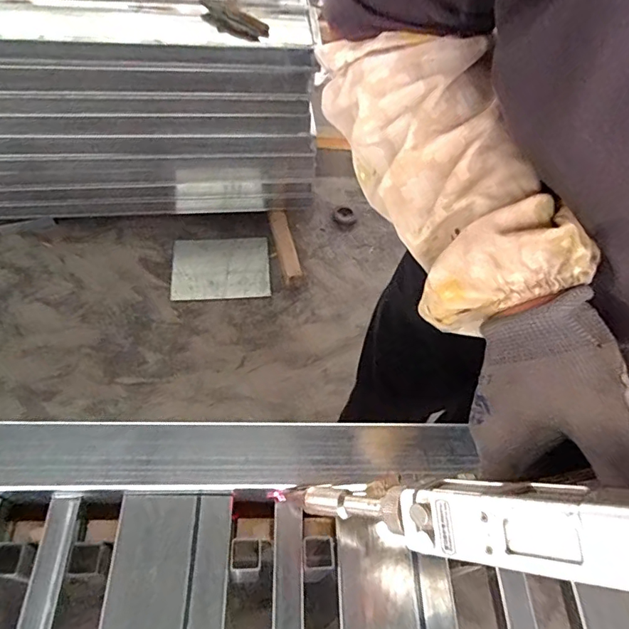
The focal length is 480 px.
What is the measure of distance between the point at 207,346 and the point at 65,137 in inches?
26.99

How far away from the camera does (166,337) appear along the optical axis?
55.14 inches

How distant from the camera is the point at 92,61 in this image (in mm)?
1154

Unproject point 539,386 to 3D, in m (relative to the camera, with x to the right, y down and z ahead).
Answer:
(0.116, 0.037, 0.247)

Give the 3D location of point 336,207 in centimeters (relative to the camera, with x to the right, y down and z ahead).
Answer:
(7.7, -38.1, 170.8)

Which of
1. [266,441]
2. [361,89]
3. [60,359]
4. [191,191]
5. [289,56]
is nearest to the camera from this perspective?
[361,89]

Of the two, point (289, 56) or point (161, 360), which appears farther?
point (161, 360)

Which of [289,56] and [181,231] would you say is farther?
[181,231]

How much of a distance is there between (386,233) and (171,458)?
1433 millimetres

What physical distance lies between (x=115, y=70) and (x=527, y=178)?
3.960ft

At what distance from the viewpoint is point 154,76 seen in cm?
118.9

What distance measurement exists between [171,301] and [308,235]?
1.650ft

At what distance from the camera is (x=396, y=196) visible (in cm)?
30.4

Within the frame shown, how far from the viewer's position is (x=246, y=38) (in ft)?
3.856

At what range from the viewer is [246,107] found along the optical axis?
1.282m

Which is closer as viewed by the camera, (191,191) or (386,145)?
(386,145)

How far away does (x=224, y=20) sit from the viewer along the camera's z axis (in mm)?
1172

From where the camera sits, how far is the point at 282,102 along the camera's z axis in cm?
126.7

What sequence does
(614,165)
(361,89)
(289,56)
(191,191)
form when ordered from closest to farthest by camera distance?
(614,165) → (361,89) → (289,56) → (191,191)

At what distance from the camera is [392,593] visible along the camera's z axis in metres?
0.328

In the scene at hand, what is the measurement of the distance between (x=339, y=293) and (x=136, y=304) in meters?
0.622

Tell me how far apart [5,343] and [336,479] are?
1337 millimetres

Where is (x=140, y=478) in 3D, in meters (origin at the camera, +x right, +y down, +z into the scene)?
(-0.123, 0.116, 0.339)
